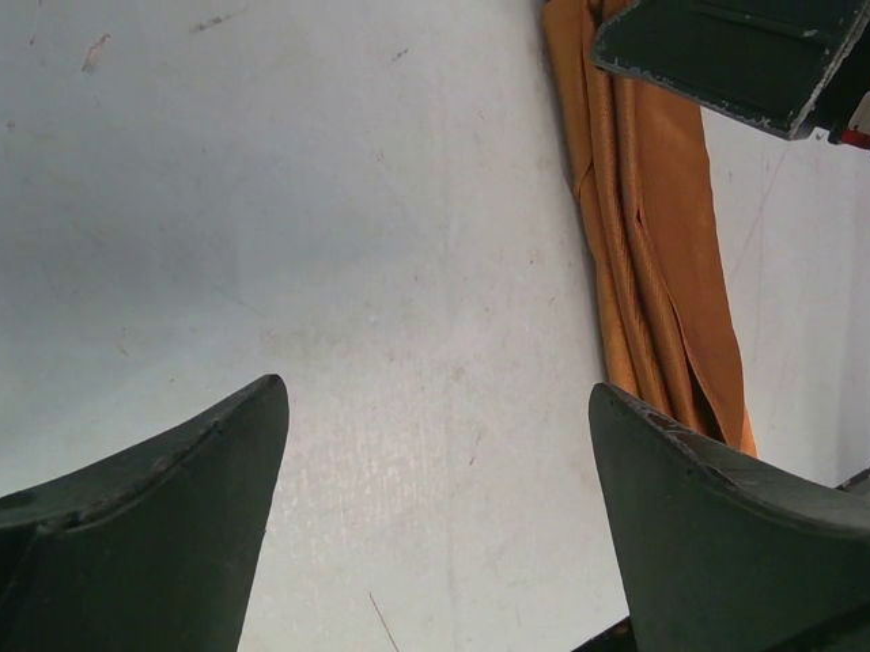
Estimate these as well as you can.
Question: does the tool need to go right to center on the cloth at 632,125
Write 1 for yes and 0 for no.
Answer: 1

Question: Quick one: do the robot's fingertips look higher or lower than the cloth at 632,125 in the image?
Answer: lower

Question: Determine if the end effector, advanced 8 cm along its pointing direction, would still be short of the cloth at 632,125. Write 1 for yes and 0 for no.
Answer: 1

